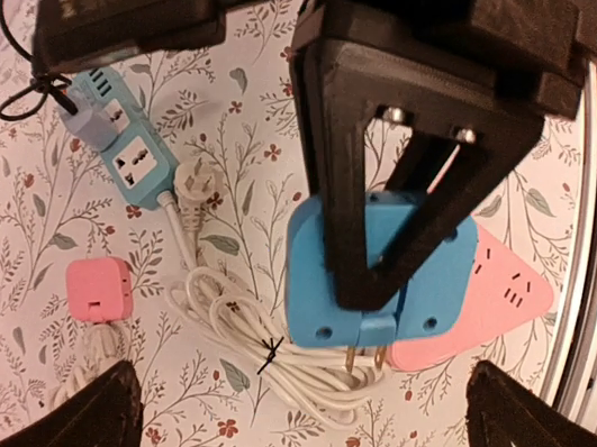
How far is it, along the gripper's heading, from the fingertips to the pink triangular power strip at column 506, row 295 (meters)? 0.124 m
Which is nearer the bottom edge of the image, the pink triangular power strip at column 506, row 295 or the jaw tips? The jaw tips
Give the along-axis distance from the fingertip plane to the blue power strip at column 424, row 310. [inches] 1.5 in
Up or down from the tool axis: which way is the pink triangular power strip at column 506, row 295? Down
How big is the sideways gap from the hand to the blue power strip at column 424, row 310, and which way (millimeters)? Right: 43 mm
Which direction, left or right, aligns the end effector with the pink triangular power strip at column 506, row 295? Right
